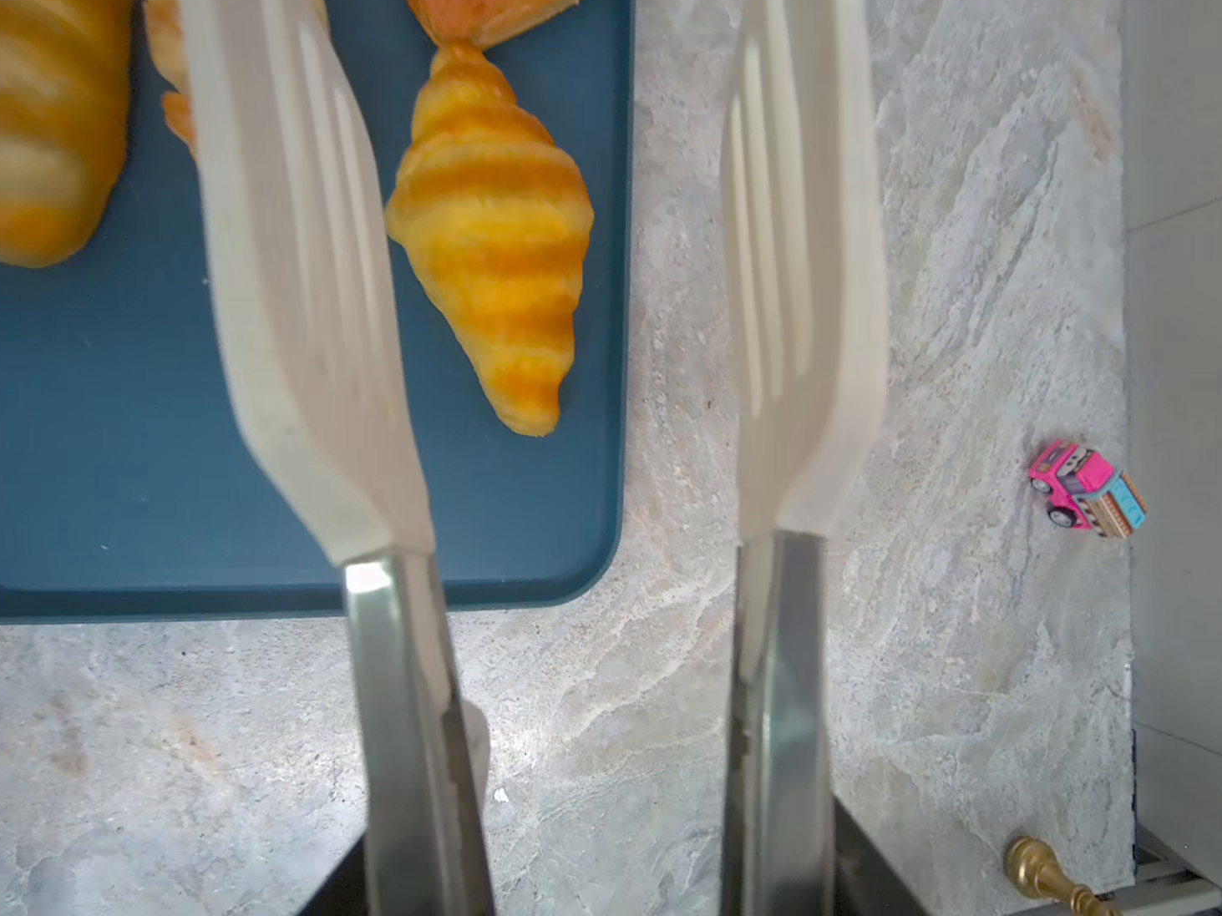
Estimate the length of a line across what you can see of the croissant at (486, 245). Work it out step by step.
Actual span ≈ 7.5 cm
Edge pixels: (422, 284), (585, 187)
Span in pixels = √((585 − 422)² + (284 − 187)²) = 190 px
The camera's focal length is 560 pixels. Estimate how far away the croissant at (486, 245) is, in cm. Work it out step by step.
Depth = focal length × actual span ÷ span in pixels = 560 × 7.5 ÷ 190 = 22.1 cm
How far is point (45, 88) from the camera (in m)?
0.19
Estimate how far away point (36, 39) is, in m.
0.19
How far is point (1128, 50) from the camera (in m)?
0.36
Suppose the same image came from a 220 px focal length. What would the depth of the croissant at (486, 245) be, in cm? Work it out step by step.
Depth = focal length × actual span ÷ span in pixels = 220 × 7.5 ÷ 190 = 8.7 cm
